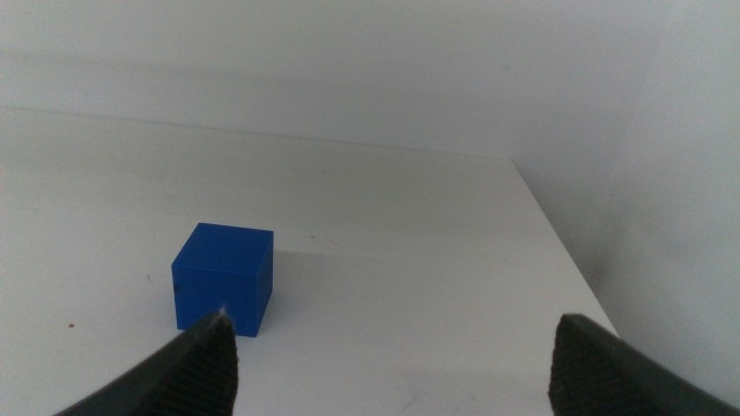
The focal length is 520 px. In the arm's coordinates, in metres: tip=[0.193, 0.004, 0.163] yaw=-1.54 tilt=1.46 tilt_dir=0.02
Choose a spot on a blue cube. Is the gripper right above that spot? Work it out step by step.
Blue cube: at (222, 277)
Spot straight below the gripper: below the image
Offset right in the image ≈ -0.084 m
Offset up in the image ≈ 0.171 m
Image right, in the arm's axes = (cos(yaw), sin(yaw)) = (cos(-1.54), sin(-1.54)) = (0.031, -1.000)
Image up, in the arm's axes = (-sin(yaw), cos(yaw)) = (1.000, 0.031)
Move = offset right · image right + offset up · image up = -0.084 · (0.031, -1.000) + 0.171 · (1.000, 0.031) = (0.168, 0.089) m
Target = tip + move = (0.193, 0.004) + (0.168, 0.089) = (0.361, 0.093) m
Distance to move = √(0.168² + 0.089²) = 0.190 m
Lined up (within 0.02 m)? 0.190 ≥ 0.02, so no
